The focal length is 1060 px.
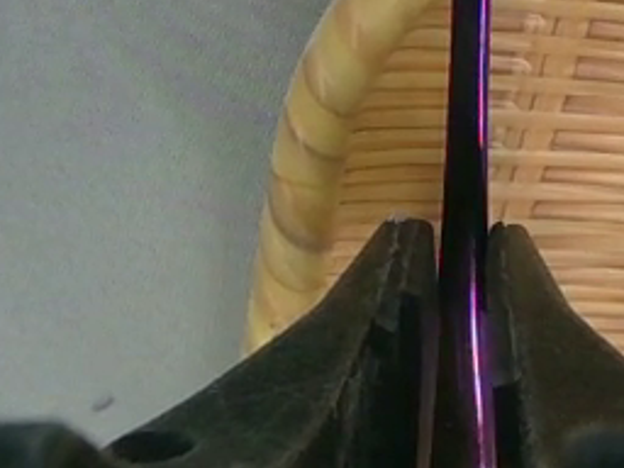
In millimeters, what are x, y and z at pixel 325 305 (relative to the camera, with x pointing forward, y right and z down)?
(111, 2, 7)

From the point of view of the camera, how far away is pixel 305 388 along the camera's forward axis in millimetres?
90

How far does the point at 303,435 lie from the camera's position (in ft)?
0.258

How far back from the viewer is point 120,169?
0.584 feet

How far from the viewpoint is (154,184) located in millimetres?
179

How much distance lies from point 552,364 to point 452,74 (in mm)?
55

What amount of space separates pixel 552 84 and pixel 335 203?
3.5cm

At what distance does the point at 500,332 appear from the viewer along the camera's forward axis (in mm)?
104

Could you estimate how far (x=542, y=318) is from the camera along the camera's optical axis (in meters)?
0.103

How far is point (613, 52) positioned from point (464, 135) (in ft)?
0.083

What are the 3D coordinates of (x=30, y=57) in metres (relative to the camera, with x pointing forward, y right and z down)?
(0.168, -0.042, -0.027)

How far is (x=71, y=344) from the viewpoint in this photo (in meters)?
0.199

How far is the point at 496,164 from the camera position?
15.5 cm

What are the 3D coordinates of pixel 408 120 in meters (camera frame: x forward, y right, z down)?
(0.148, 0.014, -0.016)

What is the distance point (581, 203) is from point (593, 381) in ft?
0.259

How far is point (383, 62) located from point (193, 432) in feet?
0.231

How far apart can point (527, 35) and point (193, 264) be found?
7.4 centimetres

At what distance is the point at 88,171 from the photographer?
179mm
